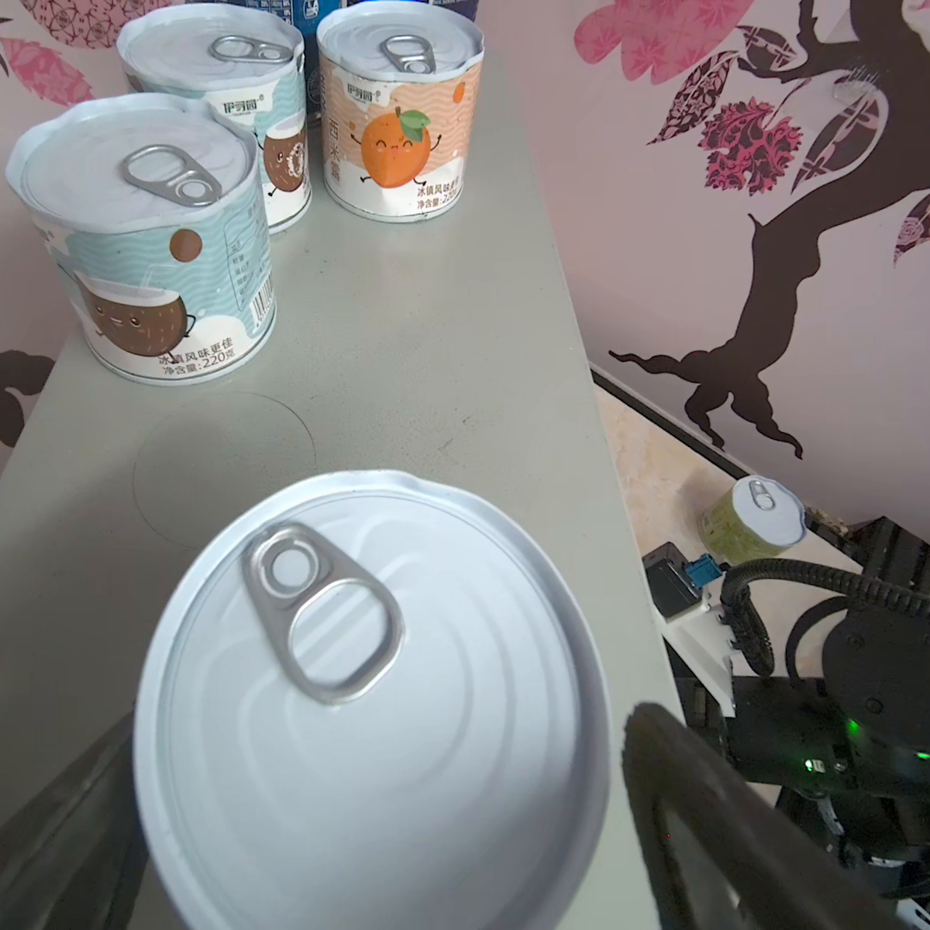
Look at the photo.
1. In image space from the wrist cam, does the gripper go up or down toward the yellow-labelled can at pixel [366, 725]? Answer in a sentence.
In the wrist camera frame, the gripper points at the yellow-labelled can at pixel [366, 725] by going up.
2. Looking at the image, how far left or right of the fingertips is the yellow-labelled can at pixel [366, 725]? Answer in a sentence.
The lateral shift required before the jaws line up with the yellow-labelled can at pixel [366, 725] is 3 millimeters left.
